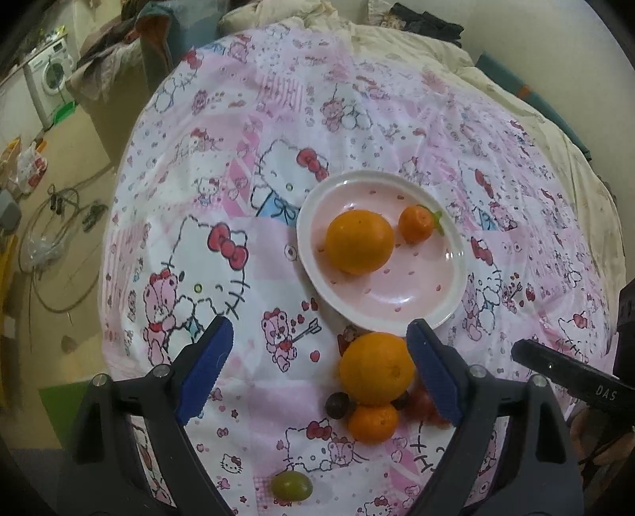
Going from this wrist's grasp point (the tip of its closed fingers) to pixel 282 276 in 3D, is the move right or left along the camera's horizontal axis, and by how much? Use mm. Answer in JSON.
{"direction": "left", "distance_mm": 32}

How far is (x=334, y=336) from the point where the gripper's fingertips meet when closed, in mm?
87

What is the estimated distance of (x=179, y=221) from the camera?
206 millimetres

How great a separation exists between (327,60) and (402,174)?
0.327 metres

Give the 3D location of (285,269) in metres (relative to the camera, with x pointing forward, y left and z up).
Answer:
(0.219, 0.031, -0.013)

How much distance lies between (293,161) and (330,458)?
0.320 metres

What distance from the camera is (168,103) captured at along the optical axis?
10.10 inches

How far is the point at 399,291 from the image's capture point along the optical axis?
247 millimetres

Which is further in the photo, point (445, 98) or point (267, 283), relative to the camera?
point (445, 98)

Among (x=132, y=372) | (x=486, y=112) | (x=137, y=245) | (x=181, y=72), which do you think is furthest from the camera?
(x=486, y=112)

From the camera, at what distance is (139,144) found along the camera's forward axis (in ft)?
0.803

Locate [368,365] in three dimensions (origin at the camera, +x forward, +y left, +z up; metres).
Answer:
(0.163, -0.036, -0.081)

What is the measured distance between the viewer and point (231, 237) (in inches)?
8.42

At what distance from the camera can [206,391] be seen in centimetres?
7.5

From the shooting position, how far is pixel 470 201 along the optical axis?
1.067 ft

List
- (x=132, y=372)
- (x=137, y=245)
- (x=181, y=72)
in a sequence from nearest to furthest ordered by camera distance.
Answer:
(x=132, y=372), (x=137, y=245), (x=181, y=72)

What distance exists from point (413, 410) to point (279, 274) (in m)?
0.177

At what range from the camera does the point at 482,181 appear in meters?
0.355

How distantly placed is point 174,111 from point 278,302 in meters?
0.314

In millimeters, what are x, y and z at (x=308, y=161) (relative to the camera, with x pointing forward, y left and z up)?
(294, 14, 118)

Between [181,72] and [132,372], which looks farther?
[181,72]

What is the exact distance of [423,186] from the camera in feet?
1.077

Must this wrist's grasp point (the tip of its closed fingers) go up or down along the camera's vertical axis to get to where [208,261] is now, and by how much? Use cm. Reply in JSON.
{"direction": "up", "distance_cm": 2.9}

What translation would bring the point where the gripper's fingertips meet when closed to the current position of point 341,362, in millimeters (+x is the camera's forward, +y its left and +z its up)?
(52, -18, -51)

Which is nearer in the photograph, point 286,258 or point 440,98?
point 286,258

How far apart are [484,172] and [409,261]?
0.285 meters

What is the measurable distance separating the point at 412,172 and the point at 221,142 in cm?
26.5
